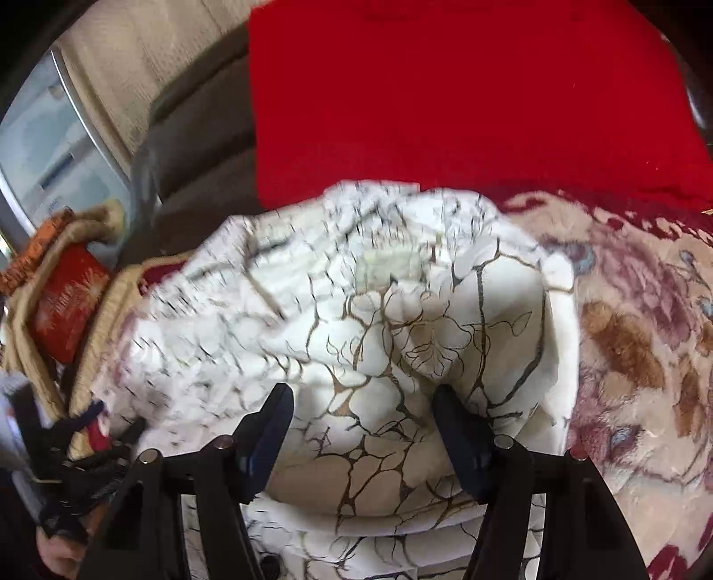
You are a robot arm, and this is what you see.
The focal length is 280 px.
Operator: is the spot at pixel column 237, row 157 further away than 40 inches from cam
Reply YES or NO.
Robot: NO
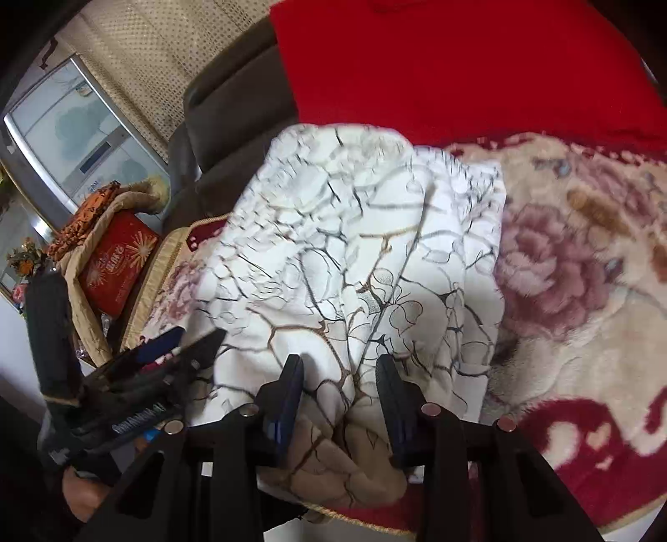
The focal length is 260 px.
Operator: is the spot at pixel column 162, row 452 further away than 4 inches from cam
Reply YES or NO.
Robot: NO
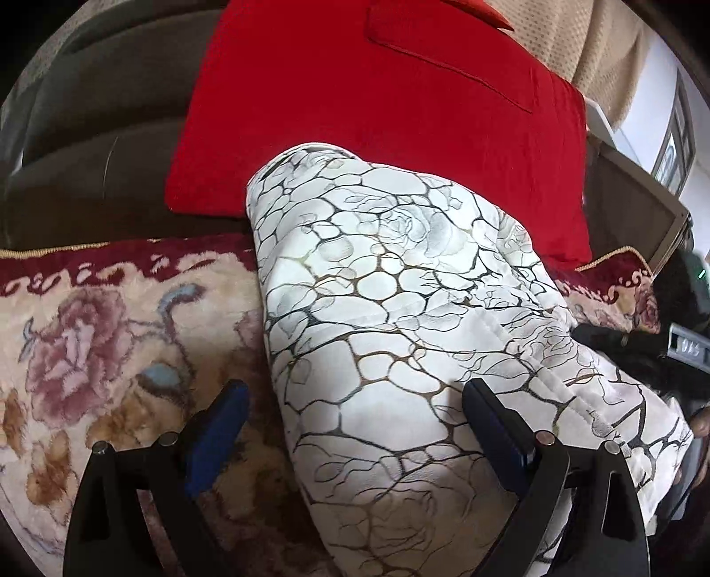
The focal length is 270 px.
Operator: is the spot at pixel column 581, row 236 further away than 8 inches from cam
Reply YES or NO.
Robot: YES
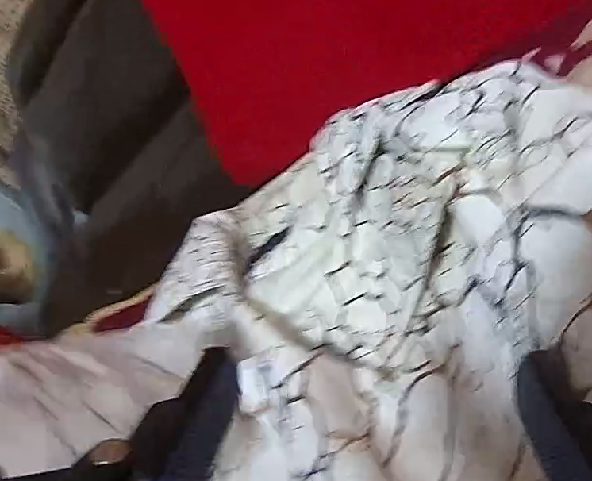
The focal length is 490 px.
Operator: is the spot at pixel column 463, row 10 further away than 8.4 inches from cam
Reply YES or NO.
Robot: YES
